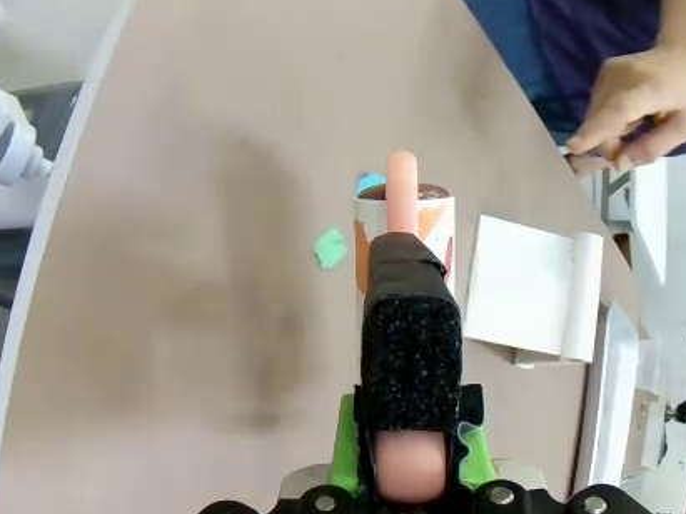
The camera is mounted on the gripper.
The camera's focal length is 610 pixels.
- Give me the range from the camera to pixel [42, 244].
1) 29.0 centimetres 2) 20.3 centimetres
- 2)
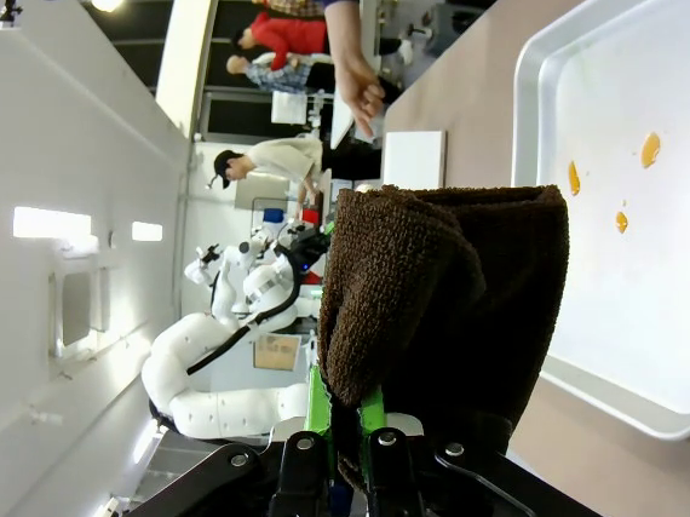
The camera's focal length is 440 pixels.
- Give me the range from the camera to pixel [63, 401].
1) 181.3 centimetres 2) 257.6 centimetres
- 2)
